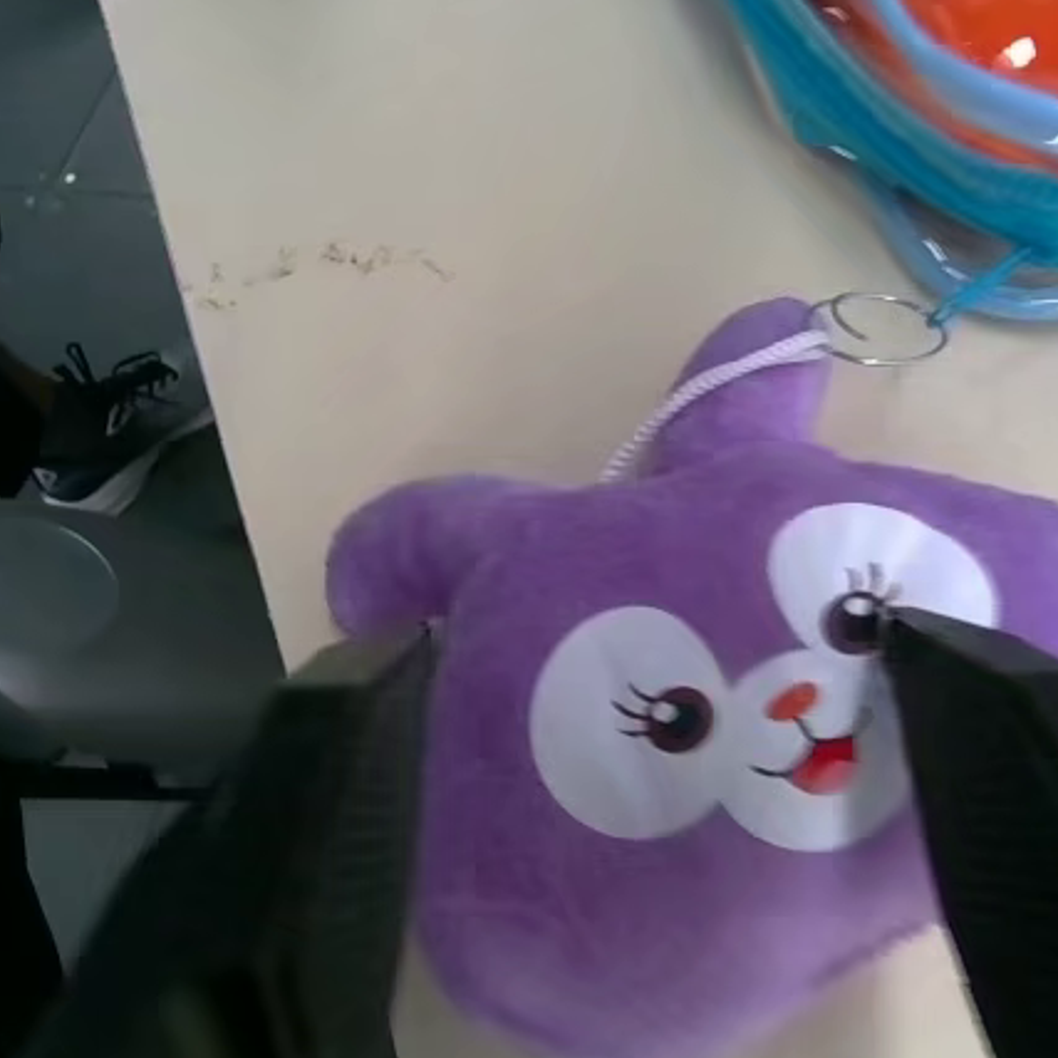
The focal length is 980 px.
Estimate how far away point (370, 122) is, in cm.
20.6
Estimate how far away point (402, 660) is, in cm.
9.5
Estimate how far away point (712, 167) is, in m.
0.187
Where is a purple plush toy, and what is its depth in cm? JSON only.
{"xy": [670, 843], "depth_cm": 10.0}
